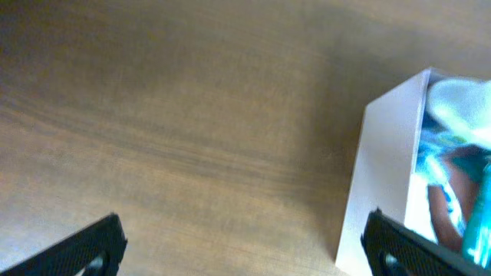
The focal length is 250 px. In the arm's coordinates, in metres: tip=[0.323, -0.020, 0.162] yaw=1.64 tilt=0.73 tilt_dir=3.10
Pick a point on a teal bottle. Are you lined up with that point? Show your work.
Teal bottle: pixel (476, 244)
Where the gripper would land if it went straight down: (227, 214)
Offset right in the image ≈ 0.242 m
Offset up in the image ≈ -0.026 m
Image right, in the arm's axes = (cos(yaw), sin(yaw)) = (cos(1.64), sin(1.64)) = (-0.069, 0.998)
Image up, in the arm's axes = (-sin(yaw), cos(yaw)) = (-0.998, -0.069)
Move = offset right × image right + offset up × image up = 0.242 × (-0.069, 0.998) + (-0.026) × (-0.998, -0.069) = (0.009, 0.243) m
Target = tip + move = (0.323, -0.020) + (0.009, 0.243) = (0.332, 0.223) m
Distance to move = √(0.009² + 0.243²) = 0.243 m
Lined up (within 0.02 m)? 0.243 ≥ 0.02, so no
